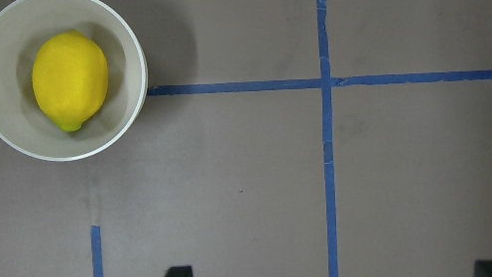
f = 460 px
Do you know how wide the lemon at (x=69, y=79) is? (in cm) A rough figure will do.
8 cm
